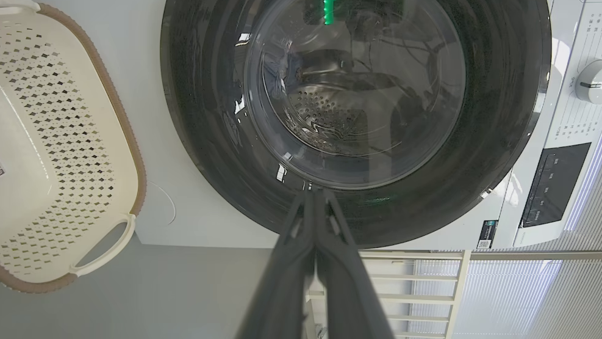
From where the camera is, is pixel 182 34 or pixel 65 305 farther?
pixel 65 305

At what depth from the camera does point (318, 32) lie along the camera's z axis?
1.197 ft

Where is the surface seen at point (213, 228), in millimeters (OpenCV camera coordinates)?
(-153, 103, 543)

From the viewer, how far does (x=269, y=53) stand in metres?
0.387

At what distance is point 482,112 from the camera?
33.6 cm

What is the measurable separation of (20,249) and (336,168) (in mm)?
408

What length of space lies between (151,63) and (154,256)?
0.446 m

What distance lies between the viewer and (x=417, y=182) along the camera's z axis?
40.0cm

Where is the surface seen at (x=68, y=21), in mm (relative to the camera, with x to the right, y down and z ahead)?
(-261, -165, 327)

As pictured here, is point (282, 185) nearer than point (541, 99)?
No

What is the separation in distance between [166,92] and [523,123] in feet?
1.409

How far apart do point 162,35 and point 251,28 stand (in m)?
0.103

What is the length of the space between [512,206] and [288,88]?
1.220ft

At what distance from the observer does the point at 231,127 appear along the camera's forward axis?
396mm

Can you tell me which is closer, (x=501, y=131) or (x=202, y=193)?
(x=501, y=131)

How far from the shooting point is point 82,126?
0.418m

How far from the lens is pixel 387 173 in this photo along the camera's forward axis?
422 mm

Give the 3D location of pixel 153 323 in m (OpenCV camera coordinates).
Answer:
(-0.314, 0.328, 0.673)

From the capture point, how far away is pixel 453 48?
1.091ft

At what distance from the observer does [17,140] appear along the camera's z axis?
1.313ft

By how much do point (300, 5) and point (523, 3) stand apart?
0.241 m
